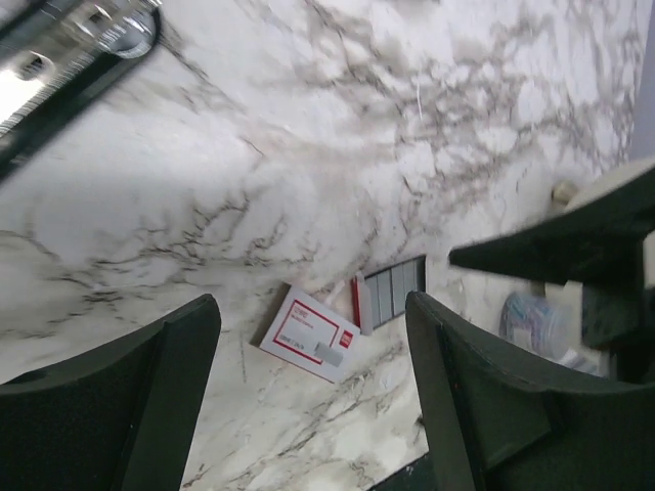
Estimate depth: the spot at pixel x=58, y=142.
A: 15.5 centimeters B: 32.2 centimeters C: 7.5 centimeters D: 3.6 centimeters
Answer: A
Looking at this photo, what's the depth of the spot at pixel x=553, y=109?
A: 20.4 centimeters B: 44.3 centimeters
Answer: B
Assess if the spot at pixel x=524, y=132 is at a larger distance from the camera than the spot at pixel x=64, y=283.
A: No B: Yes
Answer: B
